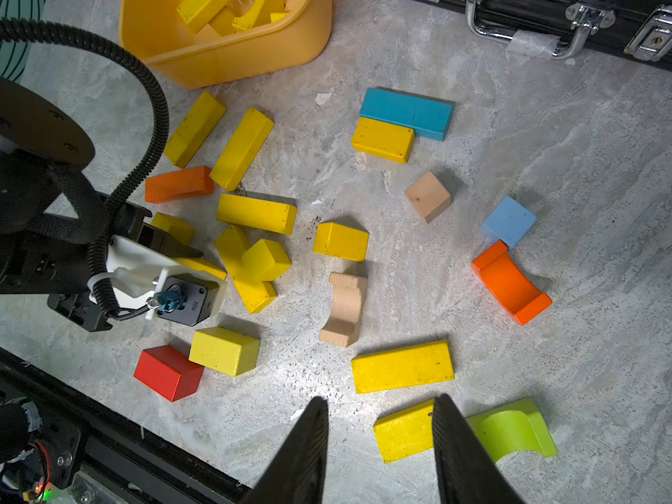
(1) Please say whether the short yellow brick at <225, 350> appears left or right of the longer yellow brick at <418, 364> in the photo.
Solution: Left.
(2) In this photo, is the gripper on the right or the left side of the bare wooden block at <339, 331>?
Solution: Right.
